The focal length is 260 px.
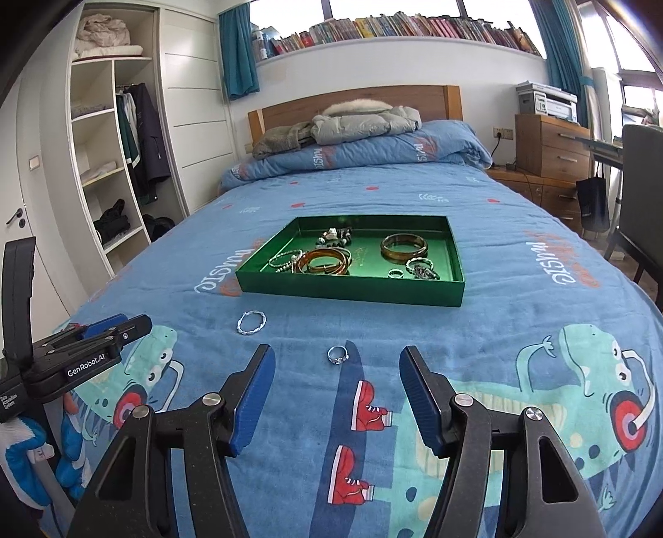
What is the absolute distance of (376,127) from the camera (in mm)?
1153

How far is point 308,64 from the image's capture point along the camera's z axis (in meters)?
1.362

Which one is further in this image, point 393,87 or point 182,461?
point 393,87

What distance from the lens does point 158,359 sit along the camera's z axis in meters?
0.267

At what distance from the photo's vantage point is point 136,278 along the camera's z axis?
0.508 meters

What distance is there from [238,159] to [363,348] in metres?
2.171

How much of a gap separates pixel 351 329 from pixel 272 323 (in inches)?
3.82

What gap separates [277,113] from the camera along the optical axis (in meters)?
1.578

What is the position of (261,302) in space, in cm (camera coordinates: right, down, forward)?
(-10.3, 2.7, 33.3)

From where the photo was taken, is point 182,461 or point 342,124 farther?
point 342,124

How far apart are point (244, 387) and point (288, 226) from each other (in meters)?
0.430

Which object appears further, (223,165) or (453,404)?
(223,165)

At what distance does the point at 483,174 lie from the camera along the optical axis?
0.955m

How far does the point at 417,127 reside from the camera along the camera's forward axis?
3.895ft

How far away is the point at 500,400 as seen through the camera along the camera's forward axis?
0.167m

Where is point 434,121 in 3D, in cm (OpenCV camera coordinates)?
(59.2, -98.8, 126.5)

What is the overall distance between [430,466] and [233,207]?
95.9 centimetres
